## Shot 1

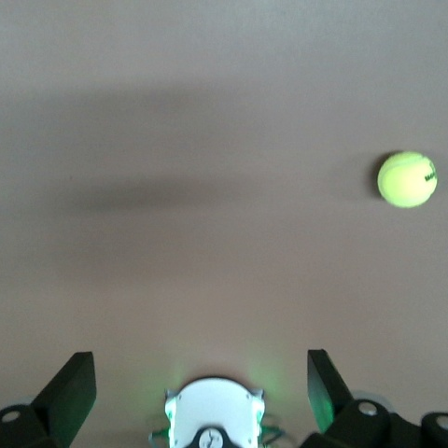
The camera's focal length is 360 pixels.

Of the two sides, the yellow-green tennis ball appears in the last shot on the right.
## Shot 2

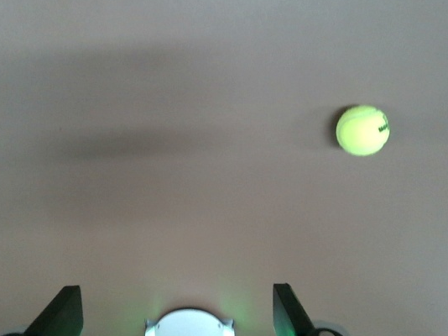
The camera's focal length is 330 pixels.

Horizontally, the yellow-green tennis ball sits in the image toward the right.
